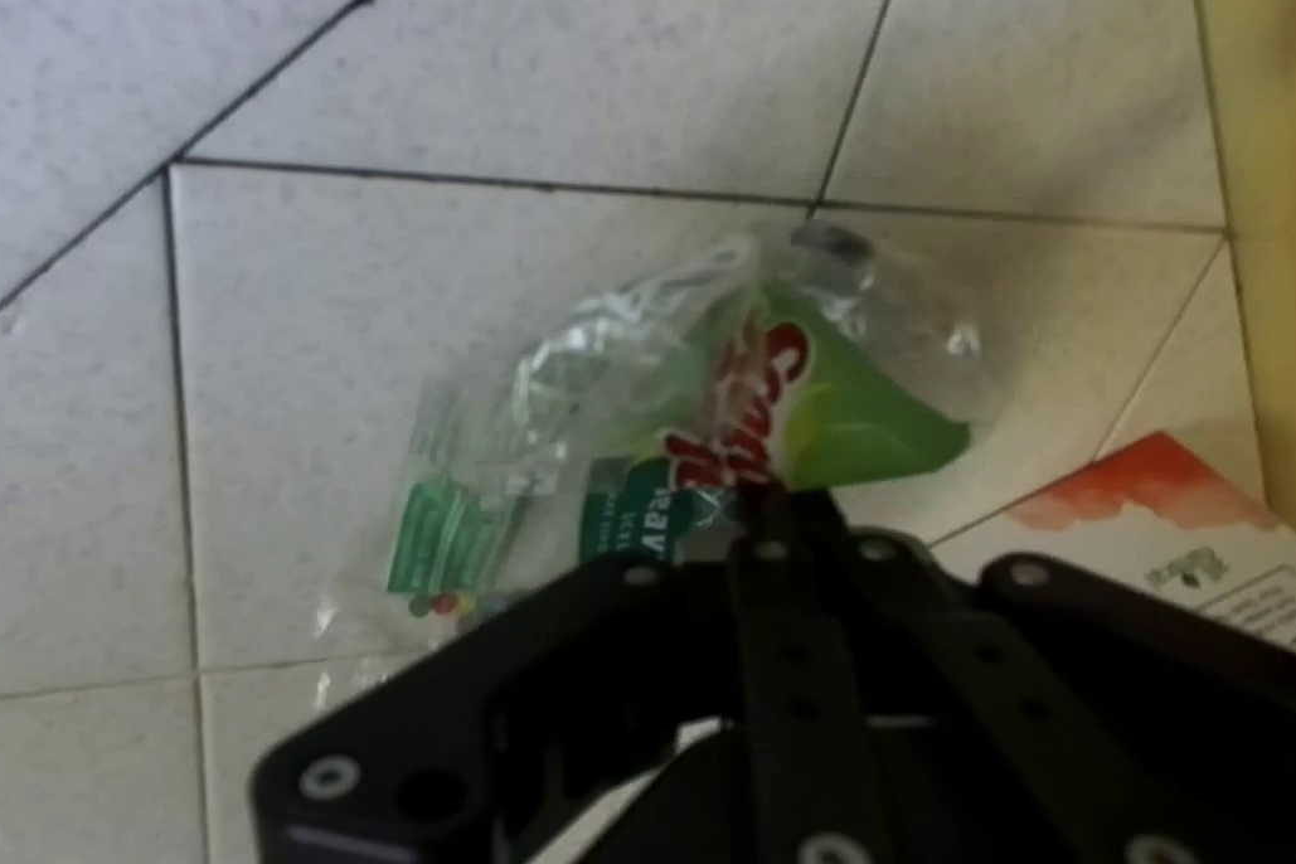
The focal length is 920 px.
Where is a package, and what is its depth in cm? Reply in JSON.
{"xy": [771, 364], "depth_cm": 15.2}
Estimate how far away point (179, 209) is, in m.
0.135
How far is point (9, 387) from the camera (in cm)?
14.2
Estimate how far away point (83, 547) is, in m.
0.162
